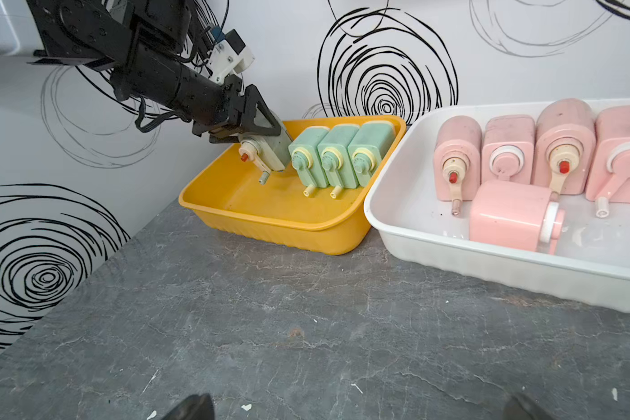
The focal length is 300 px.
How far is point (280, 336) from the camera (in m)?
0.352
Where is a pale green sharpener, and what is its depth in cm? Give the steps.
Pixel: (370, 144)
Opposite edges: (354, 171), (384, 120)
Size in pixels = √((384 − 354)² + (171 − 120)²) = 59 px
Actual size ≈ 8.6 cm
Depth = focal length × actual size / size in pixels = 300 × 8.6 / 59 = 43.7 cm
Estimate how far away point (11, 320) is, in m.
0.536
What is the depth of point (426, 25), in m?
0.518
